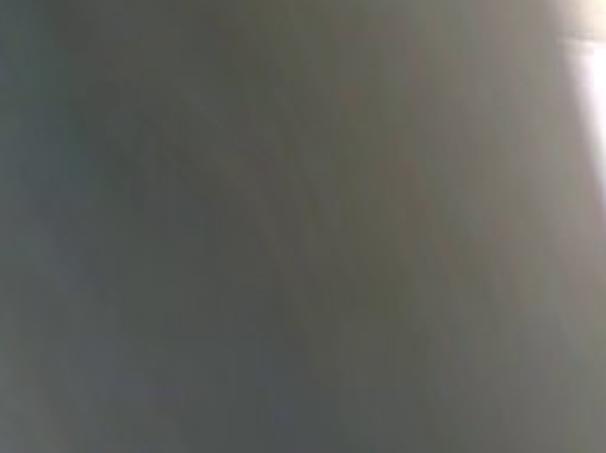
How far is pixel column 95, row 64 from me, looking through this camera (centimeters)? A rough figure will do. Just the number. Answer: 5
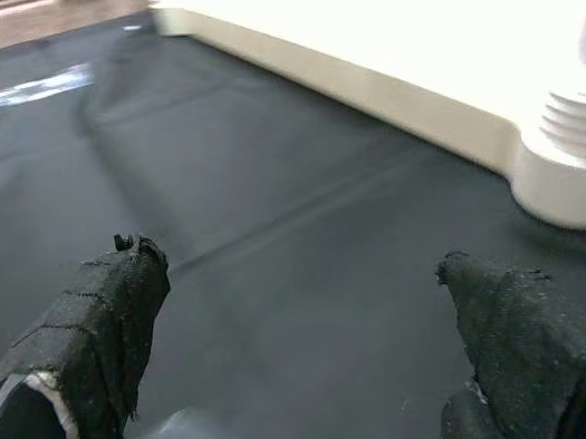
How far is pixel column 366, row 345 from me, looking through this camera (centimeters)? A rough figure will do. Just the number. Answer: 17
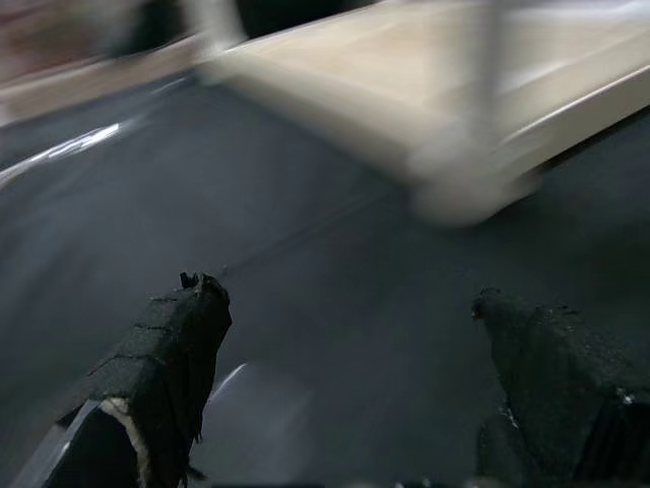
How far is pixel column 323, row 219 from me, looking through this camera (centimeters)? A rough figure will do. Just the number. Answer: 24
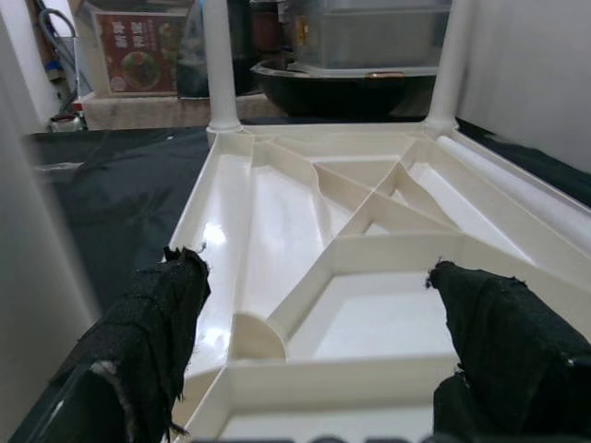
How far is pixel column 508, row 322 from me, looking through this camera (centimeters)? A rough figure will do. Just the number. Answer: 7
